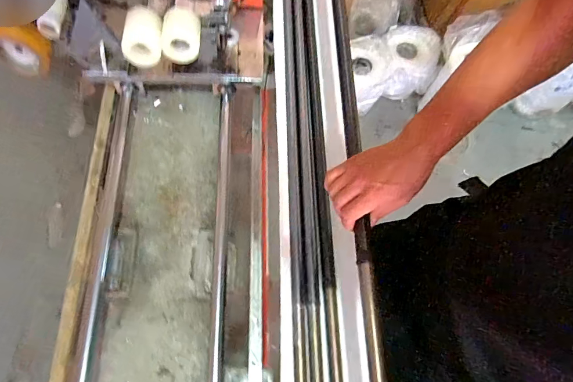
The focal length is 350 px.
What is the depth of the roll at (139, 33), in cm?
64.4
